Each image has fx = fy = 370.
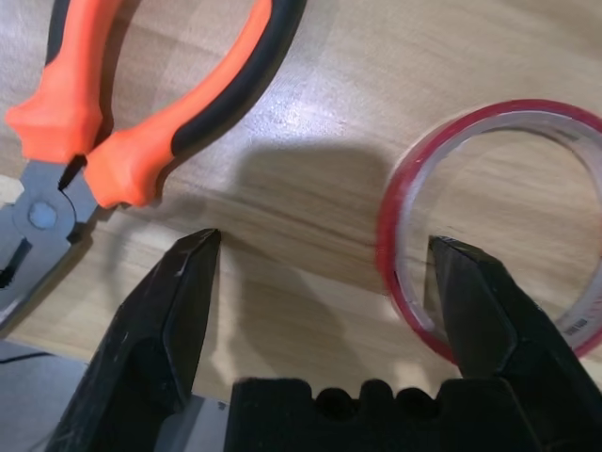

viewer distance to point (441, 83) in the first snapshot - 4.9 inches
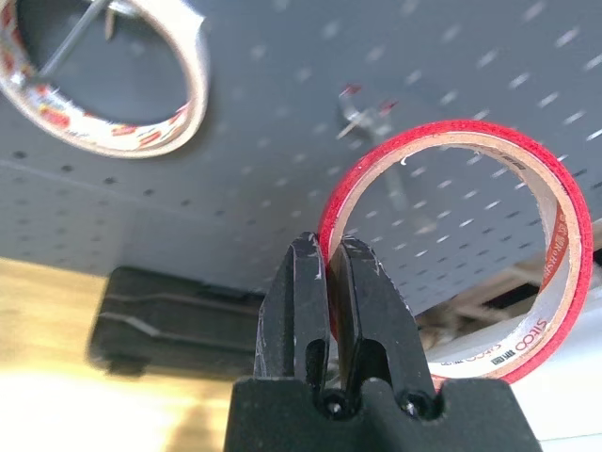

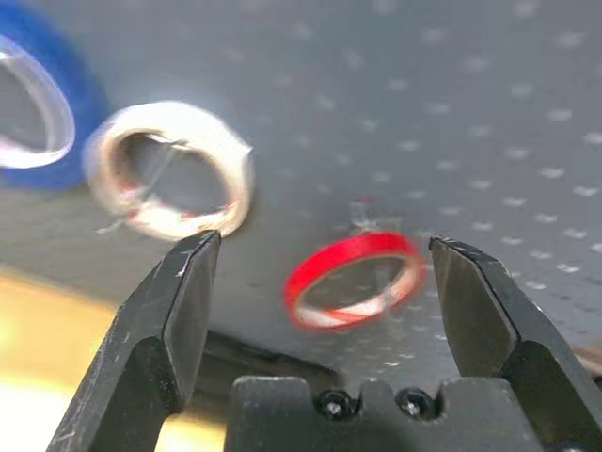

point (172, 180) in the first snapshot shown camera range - 5.0 inches
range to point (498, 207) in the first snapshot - 5.2 inches
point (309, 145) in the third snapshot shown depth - 8.3 inches
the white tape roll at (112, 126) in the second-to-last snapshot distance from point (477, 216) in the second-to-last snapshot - 9.7 inches
